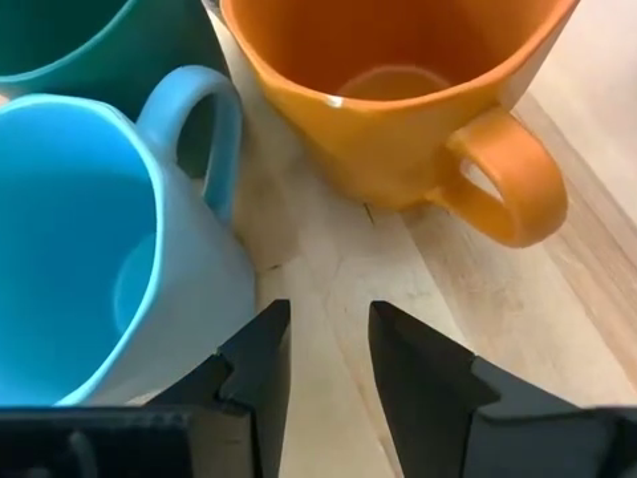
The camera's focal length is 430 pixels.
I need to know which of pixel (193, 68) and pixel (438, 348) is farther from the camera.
pixel (193, 68)
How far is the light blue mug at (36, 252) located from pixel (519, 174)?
160 millimeters
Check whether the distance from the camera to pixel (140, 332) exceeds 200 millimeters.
no
